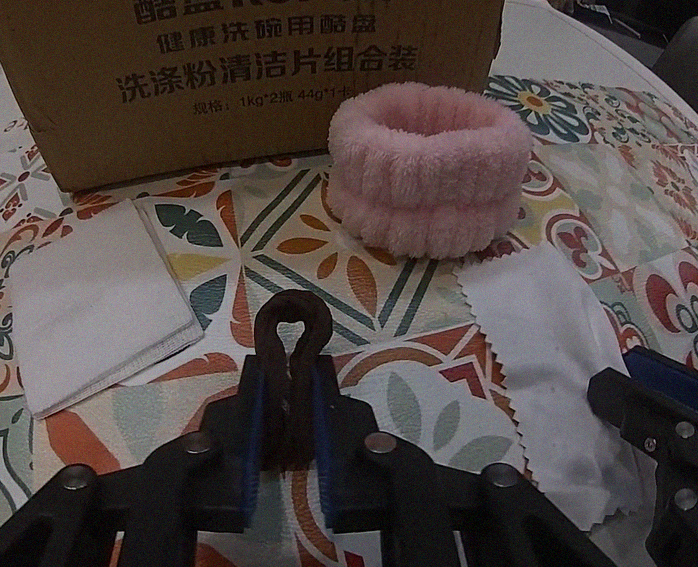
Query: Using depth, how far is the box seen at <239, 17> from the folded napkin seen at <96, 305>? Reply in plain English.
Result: The distance separating the box seen at <239, 17> and the folded napkin seen at <96, 305> is roughly 12.5 cm.
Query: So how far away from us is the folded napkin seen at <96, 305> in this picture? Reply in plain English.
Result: Along the camera's viewing axis, the folded napkin seen at <96, 305> is 13.3 cm out.
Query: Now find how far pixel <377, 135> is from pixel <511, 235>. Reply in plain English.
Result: A string stretched from pixel <511, 235> to pixel <377, 135> would measure 8.5 cm.
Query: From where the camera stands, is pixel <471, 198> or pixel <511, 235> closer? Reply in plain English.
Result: Out of pixel <471, 198> and pixel <511, 235>, closest to the camera is pixel <471, 198>.
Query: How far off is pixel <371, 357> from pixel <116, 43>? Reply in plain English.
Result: A straight line from pixel <116, 43> to pixel <371, 357> would be 15.4 cm long.
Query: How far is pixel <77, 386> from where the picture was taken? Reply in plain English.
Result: Pixel <77, 386> sits 11.6 cm from the camera.
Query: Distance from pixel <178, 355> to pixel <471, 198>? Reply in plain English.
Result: Pixel <471, 198> and pixel <178, 355> sit about 12.1 cm from each other.
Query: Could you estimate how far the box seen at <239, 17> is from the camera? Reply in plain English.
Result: The box seen at <239, 17> is at a depth of 12.3 cm.
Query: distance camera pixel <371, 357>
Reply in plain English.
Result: From the lens, pixel <371, 357> is about 13.9 cm away.
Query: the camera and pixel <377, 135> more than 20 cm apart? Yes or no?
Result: No.
